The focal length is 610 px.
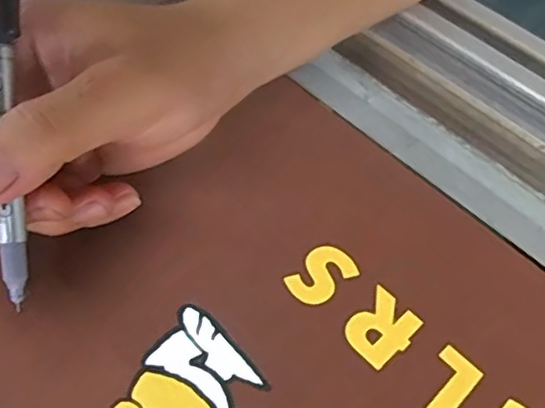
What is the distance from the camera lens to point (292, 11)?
0.282m

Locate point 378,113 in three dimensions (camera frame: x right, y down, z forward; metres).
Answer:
(0.064, -0.055, 0.378)

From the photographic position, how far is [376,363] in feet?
0.821

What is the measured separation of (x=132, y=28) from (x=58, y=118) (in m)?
0.050

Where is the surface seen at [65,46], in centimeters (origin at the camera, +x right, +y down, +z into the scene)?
(-7.4, -5.6, 20.9)

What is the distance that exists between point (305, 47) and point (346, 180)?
71 millimetres

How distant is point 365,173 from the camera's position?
0.324 meters

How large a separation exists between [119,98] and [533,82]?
23.6cm

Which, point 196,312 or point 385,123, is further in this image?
point 385,123

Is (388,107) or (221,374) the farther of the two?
(388,107)

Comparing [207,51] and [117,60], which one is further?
[207,51]

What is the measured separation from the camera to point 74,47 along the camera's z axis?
0.687 feet

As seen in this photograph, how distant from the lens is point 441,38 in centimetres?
35.3

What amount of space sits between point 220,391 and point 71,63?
0.437 ft

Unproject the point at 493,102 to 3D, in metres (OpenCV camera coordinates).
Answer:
(0.122, -0.057, 0.353)

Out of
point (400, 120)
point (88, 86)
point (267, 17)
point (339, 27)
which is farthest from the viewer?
point (400, 120)

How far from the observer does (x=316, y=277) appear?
269 mm

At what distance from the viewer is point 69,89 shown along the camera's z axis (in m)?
0.189

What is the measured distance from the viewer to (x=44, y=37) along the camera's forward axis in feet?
0.681

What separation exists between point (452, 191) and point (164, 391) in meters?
0.223

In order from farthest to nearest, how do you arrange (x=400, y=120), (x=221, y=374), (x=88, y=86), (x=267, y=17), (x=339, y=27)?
(x=400, y=120) → (x=339, y=27) → (x=267, y=17) → (x=221, y=374) → (x=88, y=86)

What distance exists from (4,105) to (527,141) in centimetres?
27.6

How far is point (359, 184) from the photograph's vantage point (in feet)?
1.051
